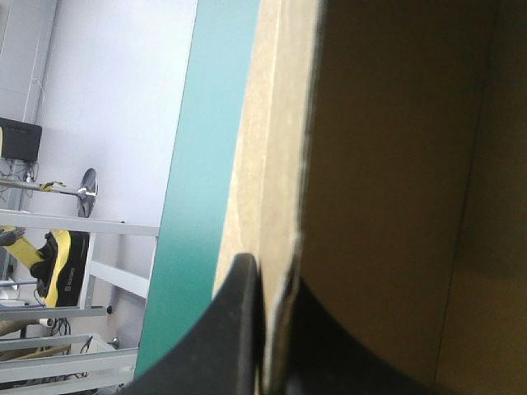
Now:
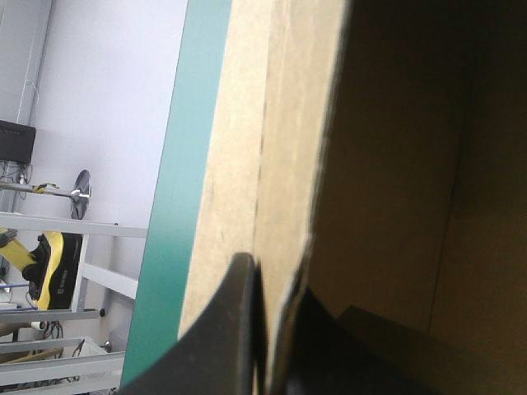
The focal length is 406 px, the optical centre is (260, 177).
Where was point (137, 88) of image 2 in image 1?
[144, 87]
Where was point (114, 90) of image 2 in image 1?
[120, 89]
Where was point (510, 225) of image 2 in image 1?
out of view
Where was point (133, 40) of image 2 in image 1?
[139, 40]
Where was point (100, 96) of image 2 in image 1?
[106, 95]
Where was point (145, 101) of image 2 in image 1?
[151, 100]
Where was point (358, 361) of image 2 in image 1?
on the gripper
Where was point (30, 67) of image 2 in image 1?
[36, 66]
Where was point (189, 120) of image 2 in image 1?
[206, 123]
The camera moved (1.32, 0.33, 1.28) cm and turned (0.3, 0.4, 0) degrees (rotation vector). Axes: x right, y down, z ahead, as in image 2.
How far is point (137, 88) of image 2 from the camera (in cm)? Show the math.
In image 1: (144, 87)
Lens distortion: small
With the camera's turn undone = (144, 87) rotated by (-0.3, -0.4, 0) degrees = (141, 89)
Shift in x = 141 − 137 = 4 px, too small to triangulate
Estimated depth ≈ 224.3 cm
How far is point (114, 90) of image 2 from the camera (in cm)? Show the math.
In image 1: (120, 89)
Lens distortion: small
With the camera's turn undone = (120, 89) rotated by (-0.3, -0.4, 0) degrees = (117, 91)
Shift in x = 117 − 114 = 3 px, too small to triangulate
Estimated depth ≈ 244.9 cm
